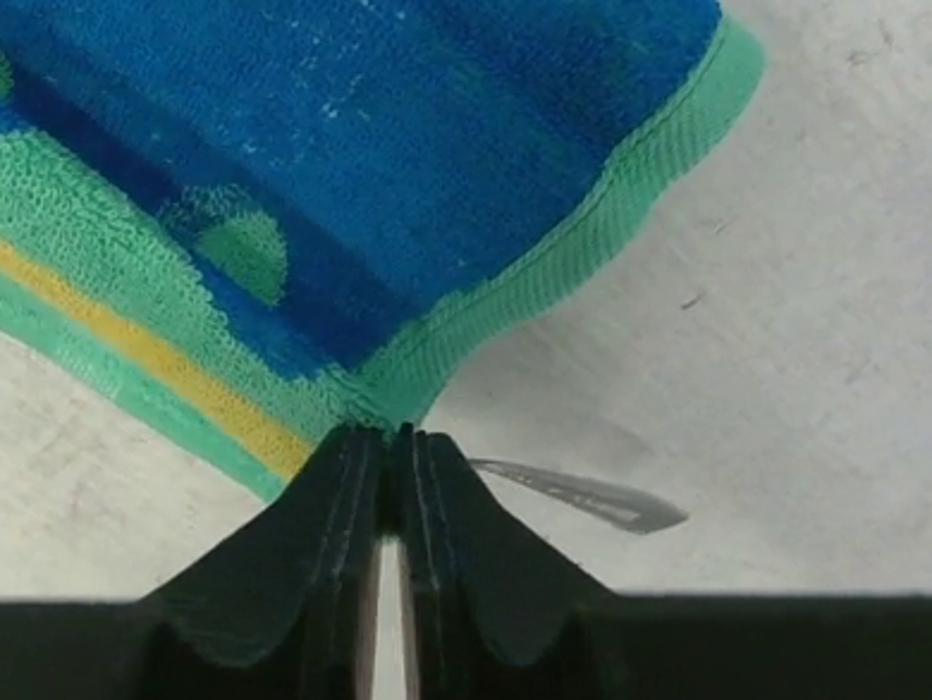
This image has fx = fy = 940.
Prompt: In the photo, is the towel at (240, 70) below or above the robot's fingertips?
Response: Above

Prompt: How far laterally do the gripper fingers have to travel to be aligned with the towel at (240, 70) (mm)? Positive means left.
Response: 21

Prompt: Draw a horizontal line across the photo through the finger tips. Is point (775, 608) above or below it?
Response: Below

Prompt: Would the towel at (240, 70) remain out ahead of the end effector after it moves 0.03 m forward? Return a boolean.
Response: True

